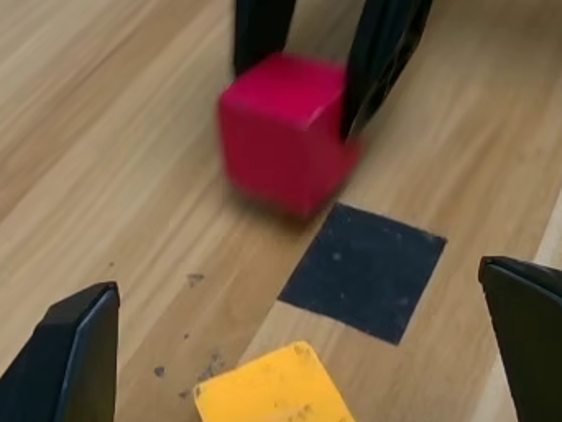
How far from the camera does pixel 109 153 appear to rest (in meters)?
0.318

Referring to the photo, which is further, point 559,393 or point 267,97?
point 267,97

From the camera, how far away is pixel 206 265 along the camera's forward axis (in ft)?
0.878

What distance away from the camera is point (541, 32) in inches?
13.49

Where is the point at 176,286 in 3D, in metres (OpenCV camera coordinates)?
(-0.043, 0.031, 0.261)

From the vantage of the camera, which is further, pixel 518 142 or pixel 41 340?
pixel 518 142

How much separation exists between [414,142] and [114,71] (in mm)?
168

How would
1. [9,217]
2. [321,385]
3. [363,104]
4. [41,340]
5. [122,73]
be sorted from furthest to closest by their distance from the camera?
[122,73] → [9,217] → [363,104] → [321,385] → [41,340]

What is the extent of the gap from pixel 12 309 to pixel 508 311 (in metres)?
0.209

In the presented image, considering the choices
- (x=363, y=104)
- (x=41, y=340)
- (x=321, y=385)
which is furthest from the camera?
(x=363, y=104)

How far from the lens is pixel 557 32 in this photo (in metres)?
0.341

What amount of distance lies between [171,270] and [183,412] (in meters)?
0.065

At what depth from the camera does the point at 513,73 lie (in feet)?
1.069

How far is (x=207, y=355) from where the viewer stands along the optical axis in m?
0.239

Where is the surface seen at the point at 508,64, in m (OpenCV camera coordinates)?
(0.109, -0.070, 0.330)

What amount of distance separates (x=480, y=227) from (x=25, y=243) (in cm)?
19.5

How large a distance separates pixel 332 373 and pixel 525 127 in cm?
14.9

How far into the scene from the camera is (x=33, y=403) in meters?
0.081

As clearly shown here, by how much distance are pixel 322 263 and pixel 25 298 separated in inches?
4.91

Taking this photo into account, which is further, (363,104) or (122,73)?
(122,73)

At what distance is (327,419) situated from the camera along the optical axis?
178mm

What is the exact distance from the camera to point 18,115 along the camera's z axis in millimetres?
343

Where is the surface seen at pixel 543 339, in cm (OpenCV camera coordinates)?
(4.1, 2.1, 10.5)
